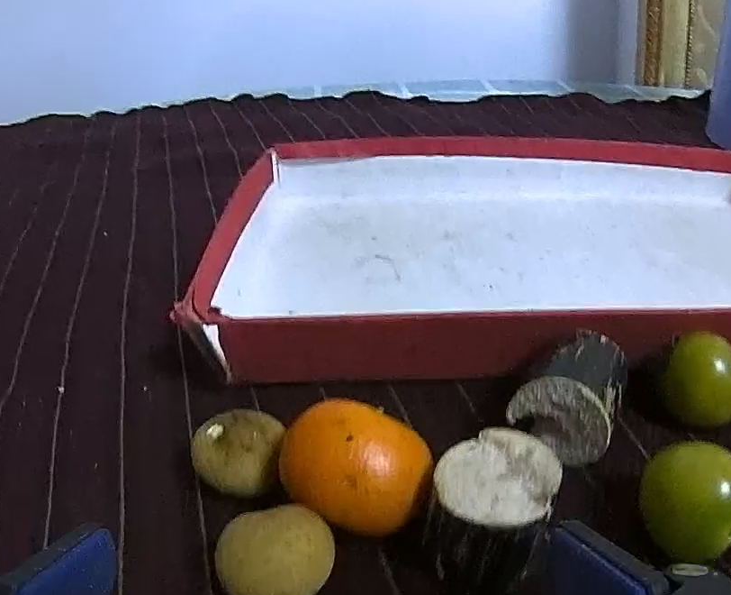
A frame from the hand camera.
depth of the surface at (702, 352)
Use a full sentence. Relative to the camera, the surface at (702, 352) sits at a depth of 207 mm.
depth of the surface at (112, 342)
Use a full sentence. Relative to the camera, the surface at (112, 342) sits at a depth of 272 mm.
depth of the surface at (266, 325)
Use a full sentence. Relative to the camera, the surface at (266, 325) sits at a depth of 222 mm.
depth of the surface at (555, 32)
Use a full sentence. Relative to the camera, the surface at (555, 32) sits at a depth of 875 mm.
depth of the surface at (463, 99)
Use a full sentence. Relative to the camera, the surface at (463, 99) sits at a depth of 632 mm.
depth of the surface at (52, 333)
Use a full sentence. Relative to the camera, the surface at (52, 333) sits at a depth of 281 mm.
